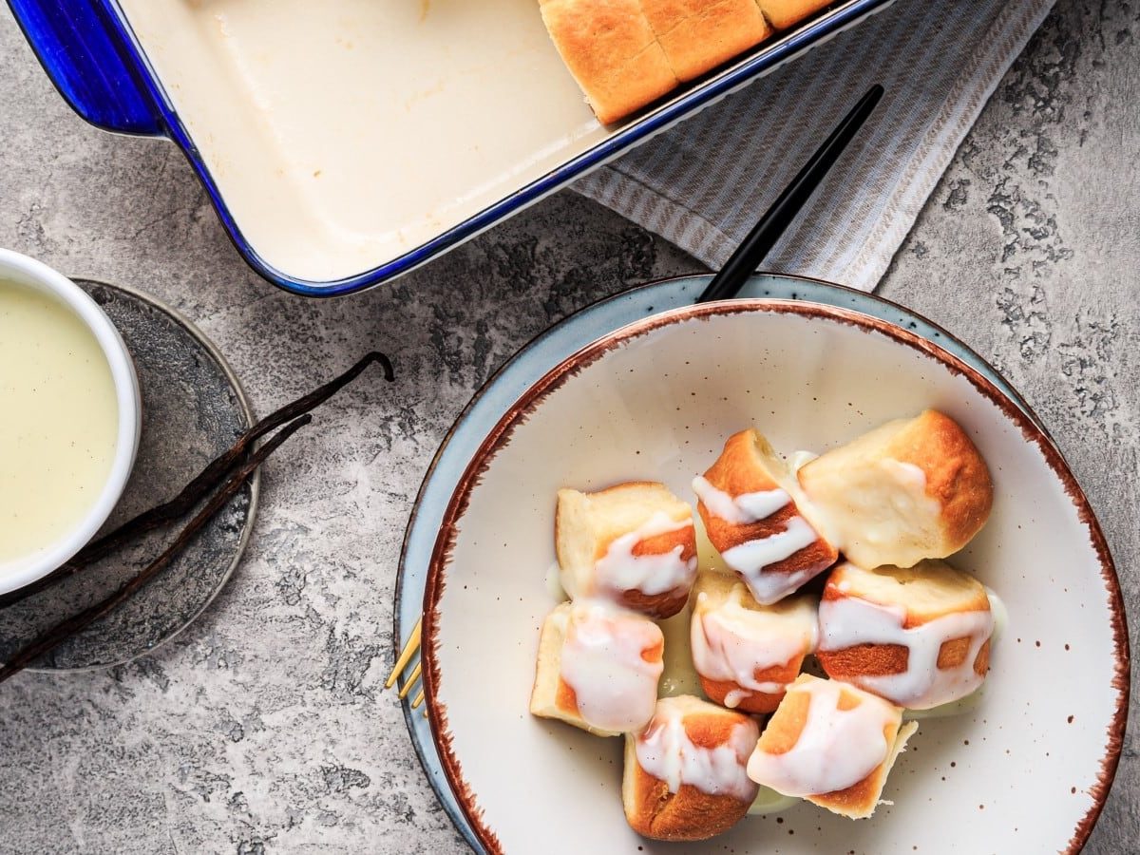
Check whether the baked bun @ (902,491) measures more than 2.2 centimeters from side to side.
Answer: yes
